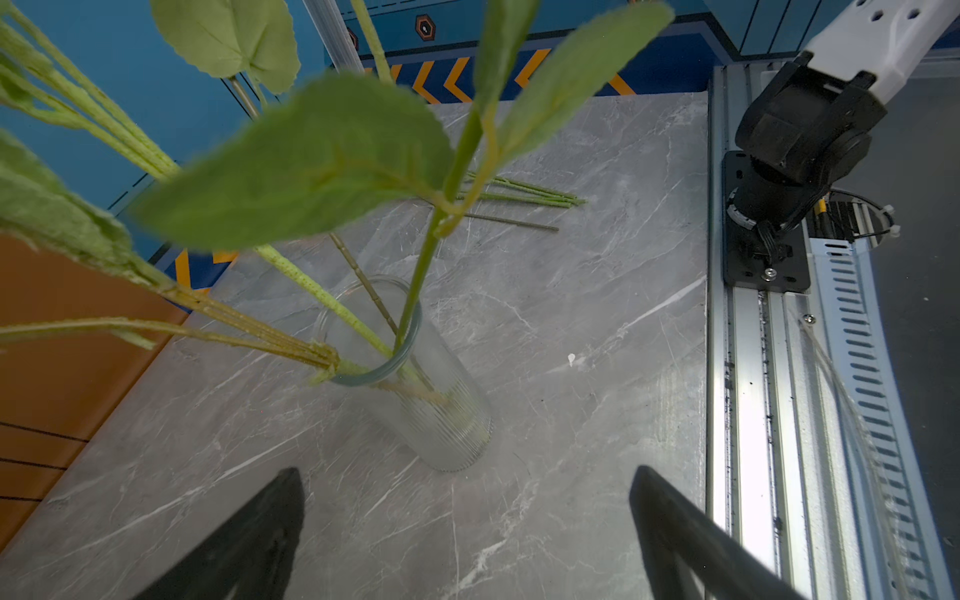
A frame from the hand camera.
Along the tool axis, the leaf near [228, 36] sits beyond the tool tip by 14.1 centimetres.
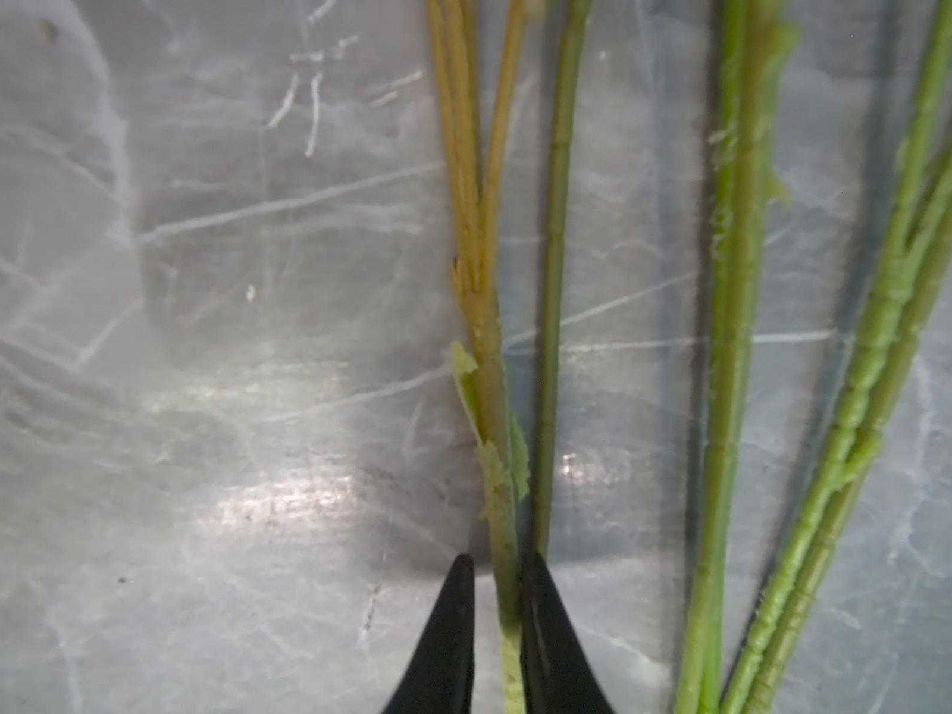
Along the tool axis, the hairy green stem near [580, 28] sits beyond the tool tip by 2.7 centimetres.
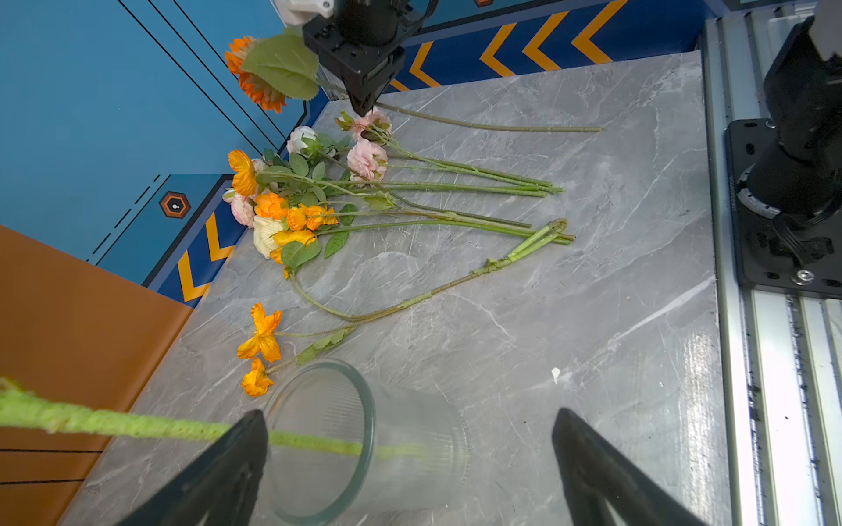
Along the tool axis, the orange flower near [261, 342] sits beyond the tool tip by 23.6 centimetres.
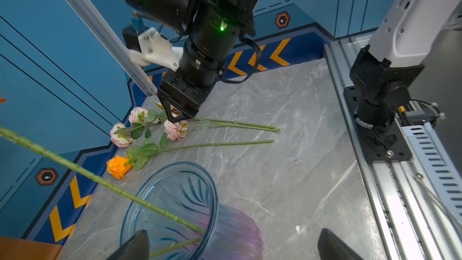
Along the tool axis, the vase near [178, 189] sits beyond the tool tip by 9.3 centimetres.
